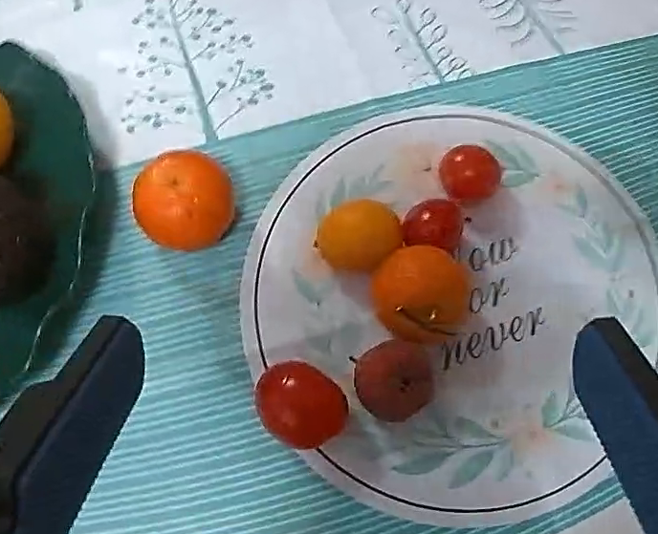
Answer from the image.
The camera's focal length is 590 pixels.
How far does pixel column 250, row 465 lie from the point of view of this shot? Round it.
23 centimetres

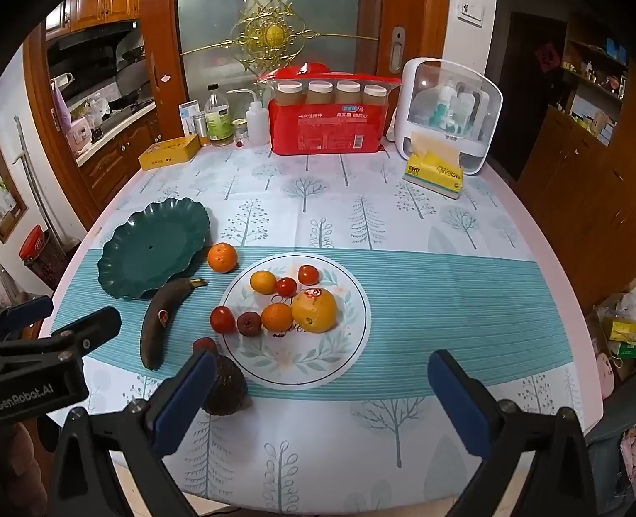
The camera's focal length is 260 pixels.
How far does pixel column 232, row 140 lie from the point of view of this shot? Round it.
68 centimetres

